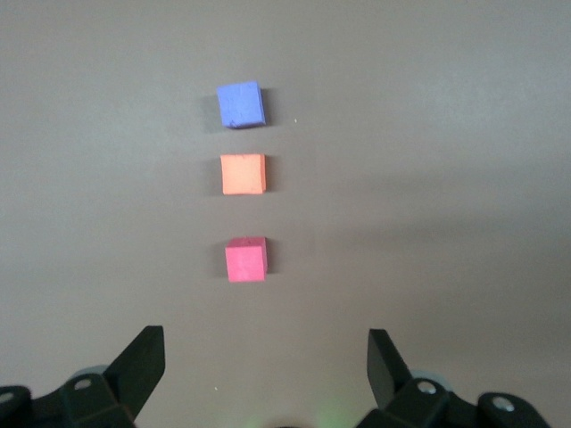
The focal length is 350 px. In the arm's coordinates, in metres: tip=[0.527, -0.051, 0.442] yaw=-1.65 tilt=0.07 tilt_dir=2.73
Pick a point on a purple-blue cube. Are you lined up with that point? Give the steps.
Purple-blue cube: at (238, 98)
Spot straight below the gripper: (288, 214)
Offset right in the image ≈ -0.069 m
Offset up in the image ≈ 0.185 m
Image right, in the arm's axes = (cos(yaw), sin(yaw)) = (cos(-1.65), sin(-1.65)) = (-0.079, -0.997)
Image up, in the arm's axes = (-sin(yaw), cos(yaw)) = (0.997, -0.079)
Move = offset right · image right + offset up · image up = -0.069 · (-0.079, -0.997) + 0.185 · (0.997, -0.079) = (0.190, 0.054) m
New position = tip + move = (0.527, -0.051) + (0.190, 0.054) = (0.717, 0.003) m
Length of the move = √(0.190² + 0.054²) = 0.198 m
Lined up (within 0.02 m)? 0.198 ≥ 0.02, so no
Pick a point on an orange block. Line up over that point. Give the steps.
Orange block: at (243, 169)
Spot straight below the gripper: (288, 214)
Offset right in the image ≈ -0.066 m
Offset up in the image ≈ 0.079 m
Image right, in the arm's axes = (cos(yaw), sin(yaw)) = (cos(-1.65), sin(-1.65)) = (-0.079, -0.997)
Image up, in the arm's axes = (-sin(yaw), cos(yaw)) = (0.997, -0.079)
Move = offset right · image right + offset up · image up = -0.066 · (-0.079, -0.997) + 0.079 · (0.997, -0.079) = (0.084, 0.060) m
New position = tip + move = (0.527, -0.051) + (0.084, 0.060) = (0.611, 0.009) m
Length of the move = √(0.084² + 0.060²) = 0.103 m
Lined up to begin with (within 0.02 m)? 0.103 ≥ 0.02, so no
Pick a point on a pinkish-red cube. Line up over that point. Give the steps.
Pinkish-red cube: at (246, 260)
Spot straight below the gripper: (288, 214)
Offset right in the image ≈ -0.068 m
Offset up in the image ≈ -0.068 m
Image right, in the arm's axes = (cos(yaw), sin(yaw)) = (cos(-1.65), sin(-1.65)) = (-0.079, -0.997)
Image up, in the arm's axes = (-sin(yaw), cos(yaw)) = (0.997, -0.079)
Move = offset right · image right + offset up · image up = -0.068 · (-0.079, -0.997) + (-0.068) · (0.997, -0.079) = (-0.062, 0.073) m
New position = tip + move = (0.527, -0.051) + (-0.062, 0.073) = (0.465, 0.022) m
Length of the move = √((-0.062)² + 0.073²) = 0.096 m
Lined up to begin with (within 0.02 m)? 0.096 ≥ 0.02, so no
